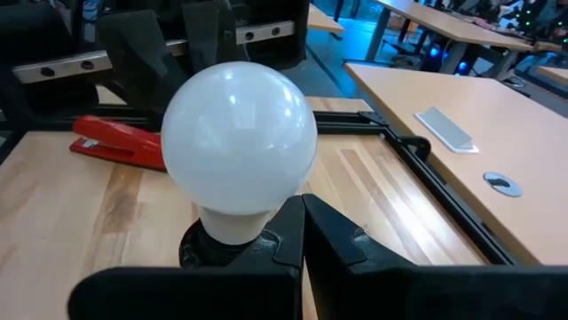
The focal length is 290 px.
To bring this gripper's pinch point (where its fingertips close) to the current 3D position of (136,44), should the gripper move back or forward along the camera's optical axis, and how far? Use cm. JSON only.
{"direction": "forward", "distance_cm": 4.2}

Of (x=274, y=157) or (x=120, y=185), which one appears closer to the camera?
(x=274, y=157)

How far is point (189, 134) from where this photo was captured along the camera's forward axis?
11.5 cm

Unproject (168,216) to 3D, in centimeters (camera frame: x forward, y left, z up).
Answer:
(41.3, 16.5, -8.5)

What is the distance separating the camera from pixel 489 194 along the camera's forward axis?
22.81 inches

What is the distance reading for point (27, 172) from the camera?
432mm

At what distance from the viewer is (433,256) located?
1.434 ft

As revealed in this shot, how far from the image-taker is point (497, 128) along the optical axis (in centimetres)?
84.3

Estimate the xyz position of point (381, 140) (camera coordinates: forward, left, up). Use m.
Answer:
(0.684, -0.232, 0.038)

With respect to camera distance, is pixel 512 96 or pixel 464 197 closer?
pixel 464 197

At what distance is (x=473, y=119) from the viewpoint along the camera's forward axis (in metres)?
0.866

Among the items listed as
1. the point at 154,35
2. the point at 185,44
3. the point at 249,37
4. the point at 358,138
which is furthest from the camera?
the point at 358,138

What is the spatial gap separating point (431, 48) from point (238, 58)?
11.884 feet

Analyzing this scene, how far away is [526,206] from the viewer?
0.569 metres

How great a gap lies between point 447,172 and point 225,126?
0.642 metres

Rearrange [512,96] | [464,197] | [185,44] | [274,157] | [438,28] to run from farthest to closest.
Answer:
[438,28] > [512,96] > [464,197] > [185,44] > [274,157]

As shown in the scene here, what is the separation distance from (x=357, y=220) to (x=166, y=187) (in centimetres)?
31.0

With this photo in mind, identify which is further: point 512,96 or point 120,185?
point 512,96

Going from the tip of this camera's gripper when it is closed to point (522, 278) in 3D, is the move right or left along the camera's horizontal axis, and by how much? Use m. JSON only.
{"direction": "right", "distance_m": 0.019}

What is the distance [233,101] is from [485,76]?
3.780 m

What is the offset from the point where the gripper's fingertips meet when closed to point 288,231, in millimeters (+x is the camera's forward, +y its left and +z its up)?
(-34, 9, -1)

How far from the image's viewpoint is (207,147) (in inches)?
4.49

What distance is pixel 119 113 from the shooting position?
0.559 metres

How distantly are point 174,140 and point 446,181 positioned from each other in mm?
647

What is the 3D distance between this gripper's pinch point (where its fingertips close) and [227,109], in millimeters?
50

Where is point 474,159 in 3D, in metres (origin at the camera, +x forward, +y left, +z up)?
(0.678, -0.452, -0.006)

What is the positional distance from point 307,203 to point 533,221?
2.112 ft
